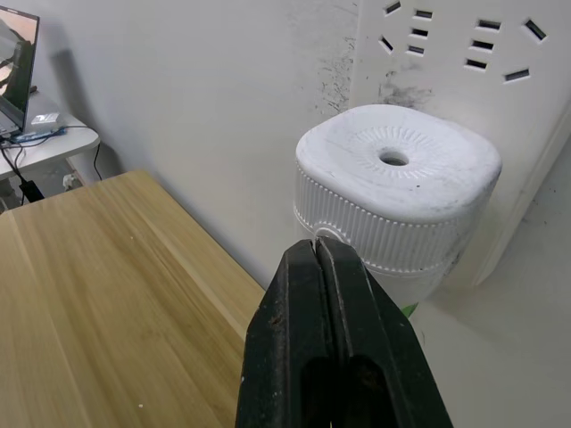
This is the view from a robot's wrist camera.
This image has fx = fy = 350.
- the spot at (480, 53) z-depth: 4 inches.
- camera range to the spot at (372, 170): 4 inches.
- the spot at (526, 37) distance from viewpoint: 4 inches.
